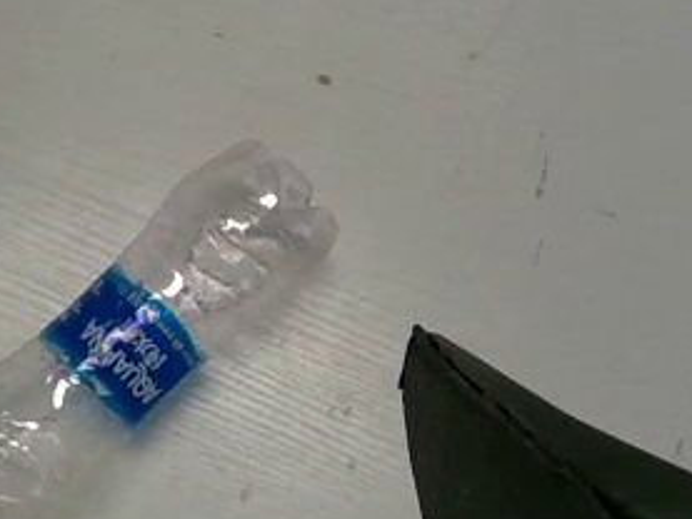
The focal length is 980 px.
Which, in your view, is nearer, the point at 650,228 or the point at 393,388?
the point at 393,388

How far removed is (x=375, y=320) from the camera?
448 millimetres

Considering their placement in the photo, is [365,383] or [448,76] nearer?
[365,383]

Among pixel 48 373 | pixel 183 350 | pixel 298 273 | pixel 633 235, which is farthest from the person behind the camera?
pixel 633 235

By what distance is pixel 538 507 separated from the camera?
0.324 ft

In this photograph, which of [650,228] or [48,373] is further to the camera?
[650,228]

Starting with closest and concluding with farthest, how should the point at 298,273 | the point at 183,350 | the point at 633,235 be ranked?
the point at 183,350 → the point at 298,273 → the point at 633,235

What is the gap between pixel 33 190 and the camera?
0.439 metres

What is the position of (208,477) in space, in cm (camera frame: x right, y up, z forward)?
(-5.9, -9.4, 41.9)

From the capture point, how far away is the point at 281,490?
422 millimetres

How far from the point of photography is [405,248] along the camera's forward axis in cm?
45.9

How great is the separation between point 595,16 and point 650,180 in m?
0.087

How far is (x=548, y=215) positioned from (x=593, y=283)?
3.6cm

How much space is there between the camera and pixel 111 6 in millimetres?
468

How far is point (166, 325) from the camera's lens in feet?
1.222

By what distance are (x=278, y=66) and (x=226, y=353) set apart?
0.466 feet

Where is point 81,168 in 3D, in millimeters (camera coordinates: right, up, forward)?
(-123, 43, 445)

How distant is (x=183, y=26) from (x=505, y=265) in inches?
7.50

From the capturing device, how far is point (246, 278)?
443 millimetres

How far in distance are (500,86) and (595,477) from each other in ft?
1.343

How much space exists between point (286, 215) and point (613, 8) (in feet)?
0.651

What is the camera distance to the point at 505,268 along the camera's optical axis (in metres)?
0.463

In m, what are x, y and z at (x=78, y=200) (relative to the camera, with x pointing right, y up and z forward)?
(-0.123, 0.027, 0.441)
